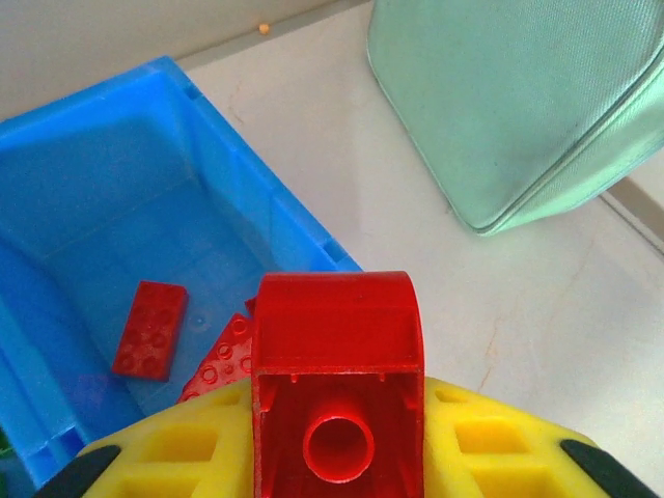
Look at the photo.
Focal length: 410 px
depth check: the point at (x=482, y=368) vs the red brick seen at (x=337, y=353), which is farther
point at (x=482, y=368)
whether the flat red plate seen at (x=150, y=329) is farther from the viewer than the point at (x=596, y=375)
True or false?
False
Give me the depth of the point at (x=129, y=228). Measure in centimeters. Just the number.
31.6
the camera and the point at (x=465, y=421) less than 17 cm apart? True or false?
True
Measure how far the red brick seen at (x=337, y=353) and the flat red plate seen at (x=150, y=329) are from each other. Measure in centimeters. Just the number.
23.5
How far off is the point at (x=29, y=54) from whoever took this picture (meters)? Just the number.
0.340
